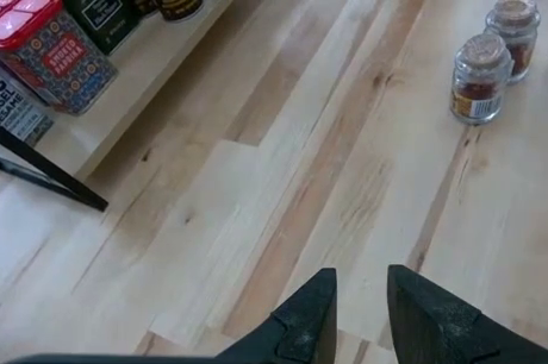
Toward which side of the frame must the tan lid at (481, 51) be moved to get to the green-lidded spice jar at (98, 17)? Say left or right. left
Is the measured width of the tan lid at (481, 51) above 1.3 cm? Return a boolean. true
